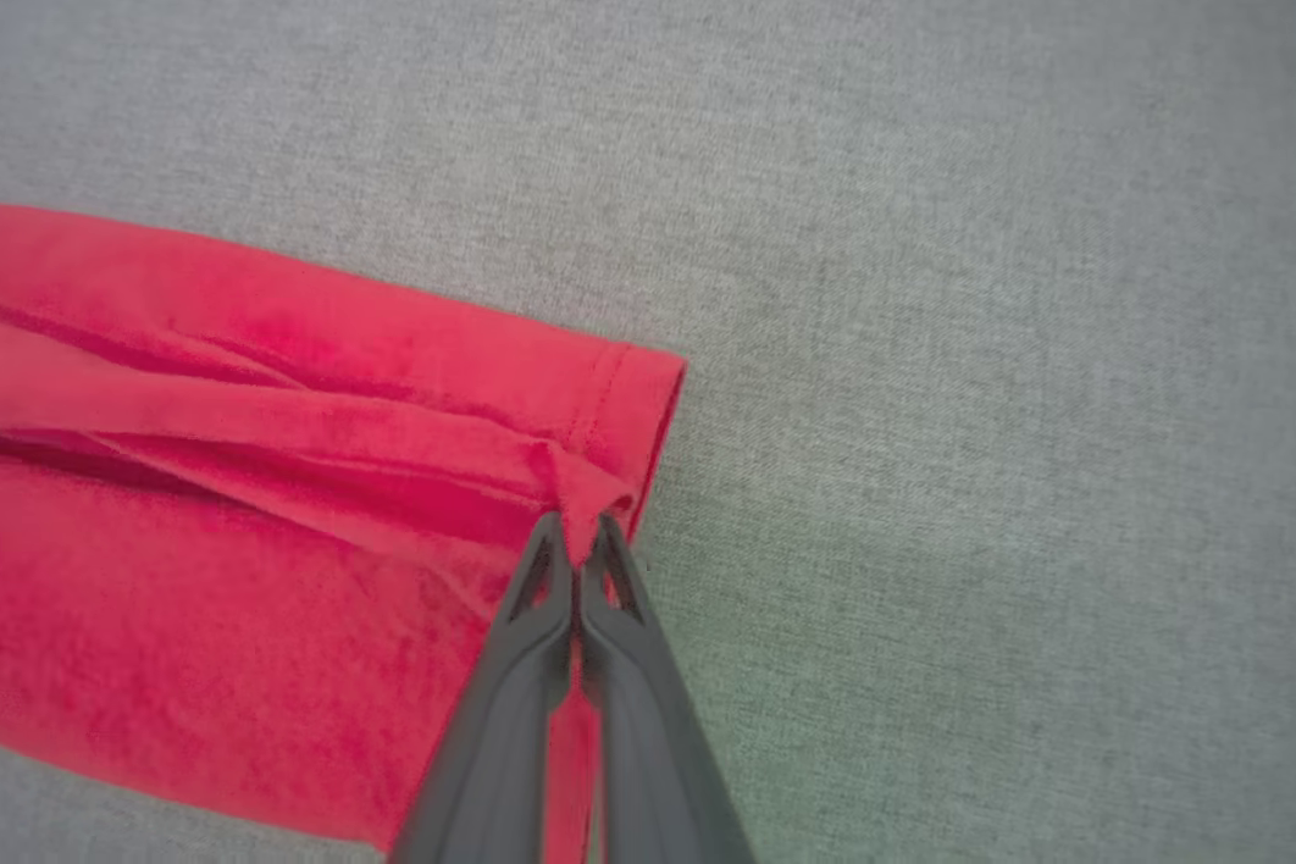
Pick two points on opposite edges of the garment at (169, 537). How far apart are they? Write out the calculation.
Actual size ≈ 12.7 cm
Edges: (108, 780), (242, 247)
Size in the image = √((242 - 108)² + (780 - 247)²) = 550 px
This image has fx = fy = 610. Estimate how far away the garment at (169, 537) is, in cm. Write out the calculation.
Depth = focal length · actual size / size in the image = 610 · 12.7 / 550 = 14.1 cm
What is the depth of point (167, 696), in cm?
13.2
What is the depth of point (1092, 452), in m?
0.147
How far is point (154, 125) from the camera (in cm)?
18.1
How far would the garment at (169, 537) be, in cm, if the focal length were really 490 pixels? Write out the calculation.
Depth = focal length · actual size / size in the image = 490 · 12.7 / 550 = 11.3 cm
